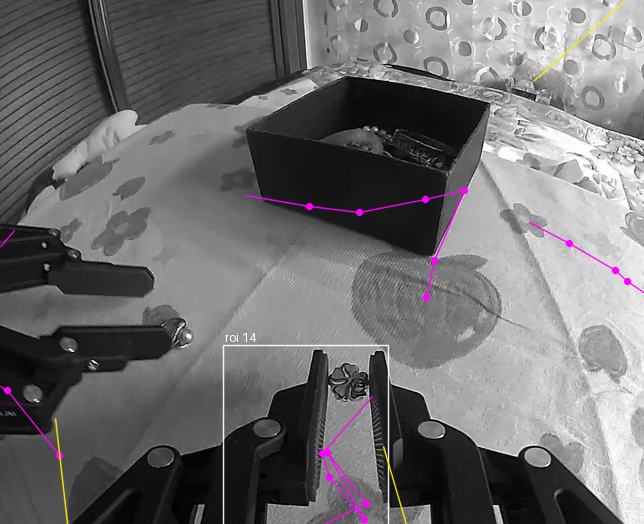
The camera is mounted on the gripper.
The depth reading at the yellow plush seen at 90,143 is 514 mm.
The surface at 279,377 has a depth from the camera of 147 mm.
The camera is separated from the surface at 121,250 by 220 mm.
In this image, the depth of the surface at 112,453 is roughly 122 mm.
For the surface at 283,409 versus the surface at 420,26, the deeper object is the surface at 420,26.
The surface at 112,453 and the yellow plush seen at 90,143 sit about 603 mm from each other.
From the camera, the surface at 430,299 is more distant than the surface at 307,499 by 105 mm.
